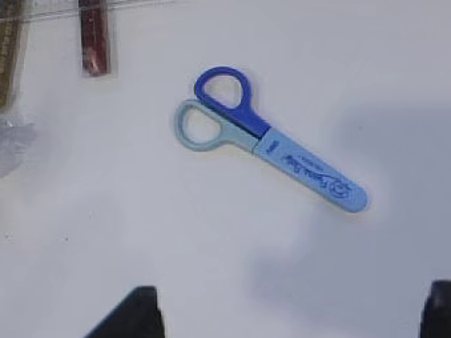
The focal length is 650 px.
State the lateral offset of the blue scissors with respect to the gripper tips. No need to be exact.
left by 2 centimetres
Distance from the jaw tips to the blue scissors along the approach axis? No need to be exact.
25 centimetres
